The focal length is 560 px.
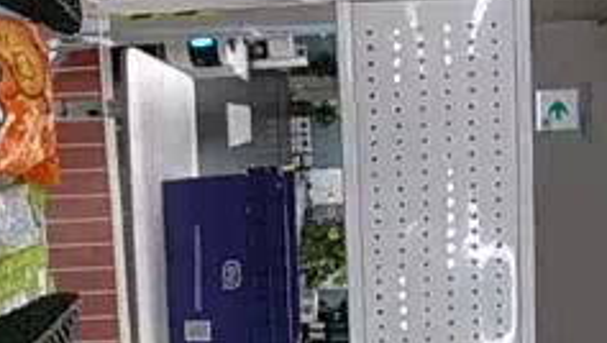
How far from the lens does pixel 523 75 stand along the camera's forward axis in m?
0.557

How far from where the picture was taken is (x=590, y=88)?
3014mm

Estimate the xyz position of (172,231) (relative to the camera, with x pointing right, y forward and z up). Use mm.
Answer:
(-343, 1454, -158)

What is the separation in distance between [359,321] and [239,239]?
2.870 feet

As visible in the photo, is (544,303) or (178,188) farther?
(544,303)

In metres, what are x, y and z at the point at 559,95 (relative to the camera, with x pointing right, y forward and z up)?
(1.422, 3.083, 0.421)

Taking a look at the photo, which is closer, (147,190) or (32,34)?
(32,34)

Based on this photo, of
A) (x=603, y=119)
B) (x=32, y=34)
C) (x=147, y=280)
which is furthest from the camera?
(x=603, y=119)

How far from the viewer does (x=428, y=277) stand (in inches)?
22.60

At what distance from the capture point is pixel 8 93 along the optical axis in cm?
40.1

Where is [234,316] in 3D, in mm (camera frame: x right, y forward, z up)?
(-179, 1431, -372)

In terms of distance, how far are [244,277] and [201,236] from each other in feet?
0.509

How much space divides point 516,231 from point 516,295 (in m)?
0.067

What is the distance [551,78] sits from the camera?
306.9 centimetres

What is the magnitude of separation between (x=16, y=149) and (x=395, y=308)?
1.265ft

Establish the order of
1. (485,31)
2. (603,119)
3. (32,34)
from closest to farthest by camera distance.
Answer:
(32,34) < (485,31) < (603,119)

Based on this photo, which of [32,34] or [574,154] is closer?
[32,34]

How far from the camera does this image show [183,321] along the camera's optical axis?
1.454 metres

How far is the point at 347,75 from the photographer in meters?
0.560

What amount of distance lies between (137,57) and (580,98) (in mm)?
2609

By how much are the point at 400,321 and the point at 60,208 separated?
1.086m

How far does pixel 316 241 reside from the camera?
29.591 ft

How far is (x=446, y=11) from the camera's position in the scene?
55.5cm
